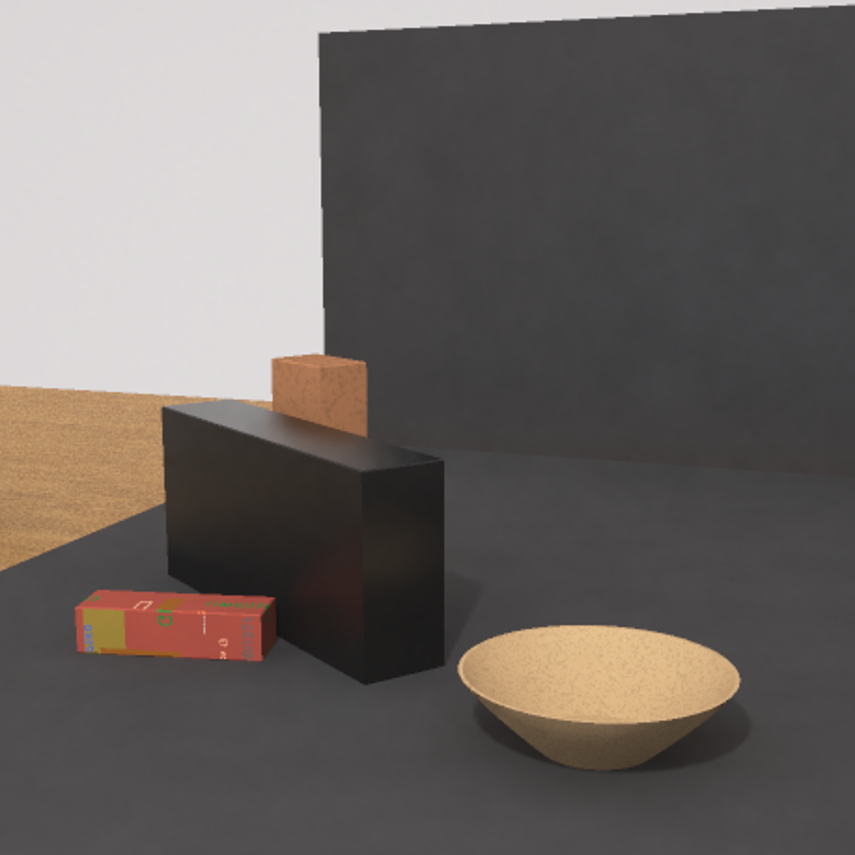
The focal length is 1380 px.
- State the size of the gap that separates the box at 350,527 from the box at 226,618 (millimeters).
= 5
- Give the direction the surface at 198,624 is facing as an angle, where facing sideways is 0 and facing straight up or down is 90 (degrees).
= 0
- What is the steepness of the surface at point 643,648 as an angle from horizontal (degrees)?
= 49
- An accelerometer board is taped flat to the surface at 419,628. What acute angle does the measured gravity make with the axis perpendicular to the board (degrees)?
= 90
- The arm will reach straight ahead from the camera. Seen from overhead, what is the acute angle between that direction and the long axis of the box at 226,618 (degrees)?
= 82
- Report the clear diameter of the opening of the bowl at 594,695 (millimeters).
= 110
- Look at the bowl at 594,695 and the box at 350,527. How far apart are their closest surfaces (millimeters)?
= 54
